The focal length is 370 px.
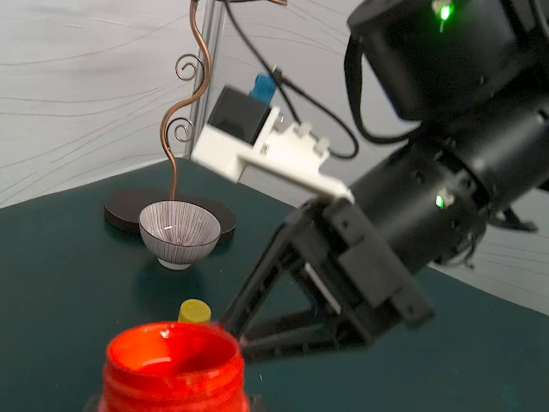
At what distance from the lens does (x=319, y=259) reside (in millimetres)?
202

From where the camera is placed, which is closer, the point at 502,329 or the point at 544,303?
the point at 502,329

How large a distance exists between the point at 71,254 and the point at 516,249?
65.3 cm

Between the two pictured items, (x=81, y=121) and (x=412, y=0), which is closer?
(x=412, y=0)

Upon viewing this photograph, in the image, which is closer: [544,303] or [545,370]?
[545,370]

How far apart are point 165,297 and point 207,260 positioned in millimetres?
100

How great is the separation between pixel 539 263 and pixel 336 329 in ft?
1.882

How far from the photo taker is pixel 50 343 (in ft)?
1.086

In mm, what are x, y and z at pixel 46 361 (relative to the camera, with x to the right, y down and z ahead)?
(-214, 138, 313)

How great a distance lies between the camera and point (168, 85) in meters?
0.753

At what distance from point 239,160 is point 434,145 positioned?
98mm

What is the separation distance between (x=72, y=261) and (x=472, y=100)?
44.0 cm

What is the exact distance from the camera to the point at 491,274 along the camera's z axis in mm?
691

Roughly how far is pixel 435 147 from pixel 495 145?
24 mm

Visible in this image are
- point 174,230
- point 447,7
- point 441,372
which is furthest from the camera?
point 174,230

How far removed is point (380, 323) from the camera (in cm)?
20.3

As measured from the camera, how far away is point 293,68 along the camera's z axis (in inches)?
29.82

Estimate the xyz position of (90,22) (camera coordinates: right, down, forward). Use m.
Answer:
(-0.289, -0.273, 0.541)

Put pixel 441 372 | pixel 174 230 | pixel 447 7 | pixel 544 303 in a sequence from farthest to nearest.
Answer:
pixel 544 303, pixel 174 230, pixel 441 372, pixel 447 7

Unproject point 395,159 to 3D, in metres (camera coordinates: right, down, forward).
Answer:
(0.060, -0.023, 0.222)

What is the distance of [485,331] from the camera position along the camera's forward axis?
565mm

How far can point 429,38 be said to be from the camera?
188 mm

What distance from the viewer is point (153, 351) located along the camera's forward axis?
0.271ft
